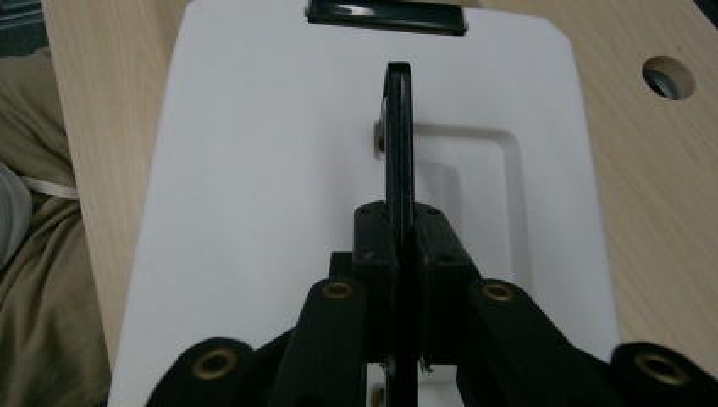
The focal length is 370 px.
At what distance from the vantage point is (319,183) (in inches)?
6.43

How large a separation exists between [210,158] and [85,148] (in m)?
0.206

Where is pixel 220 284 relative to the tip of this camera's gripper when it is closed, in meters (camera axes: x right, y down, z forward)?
(-0.061, 0.024, 0.028)

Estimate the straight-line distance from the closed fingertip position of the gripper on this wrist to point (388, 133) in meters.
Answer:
0.028

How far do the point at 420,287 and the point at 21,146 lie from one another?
0.468 meters

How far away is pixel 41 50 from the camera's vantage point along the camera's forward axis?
1.323 ft

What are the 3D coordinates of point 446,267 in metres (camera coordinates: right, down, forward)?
(0.018, 0.013, 0.074)

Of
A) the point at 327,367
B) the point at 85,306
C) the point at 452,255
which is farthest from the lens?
the point at 85,306

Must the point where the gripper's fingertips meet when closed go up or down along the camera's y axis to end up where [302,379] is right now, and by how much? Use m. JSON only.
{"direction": "down", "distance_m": 0.018}

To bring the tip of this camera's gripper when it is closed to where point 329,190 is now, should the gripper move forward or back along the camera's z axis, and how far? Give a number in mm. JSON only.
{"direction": "forward", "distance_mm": 50}

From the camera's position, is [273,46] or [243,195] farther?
[273,46]

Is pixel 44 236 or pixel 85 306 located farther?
pixel 44 236

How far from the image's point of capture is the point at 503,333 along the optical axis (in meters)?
0.060

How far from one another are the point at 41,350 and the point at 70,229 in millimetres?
117

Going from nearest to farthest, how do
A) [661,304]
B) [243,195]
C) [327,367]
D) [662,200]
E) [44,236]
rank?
[327,367]
[243,195]
[661,304]
[662,200]
[44,236]

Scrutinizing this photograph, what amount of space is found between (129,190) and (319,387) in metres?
0.297

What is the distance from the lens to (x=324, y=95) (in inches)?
6.90

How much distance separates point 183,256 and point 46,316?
0.283 m

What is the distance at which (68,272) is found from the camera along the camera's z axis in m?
0.343

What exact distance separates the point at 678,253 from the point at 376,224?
31.8 centimetres

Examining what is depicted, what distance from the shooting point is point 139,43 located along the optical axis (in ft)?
1.081

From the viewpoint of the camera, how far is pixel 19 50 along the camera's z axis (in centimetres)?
102.5

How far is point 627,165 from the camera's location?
31.2 cm

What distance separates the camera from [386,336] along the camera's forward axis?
0.077 m

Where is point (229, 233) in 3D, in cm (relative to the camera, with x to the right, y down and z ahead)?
(-5.3, 1.2, 15.1)

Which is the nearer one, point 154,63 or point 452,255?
point 452,255

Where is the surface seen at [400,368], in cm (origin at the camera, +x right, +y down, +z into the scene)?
(1.0, 3.8, 8.5)
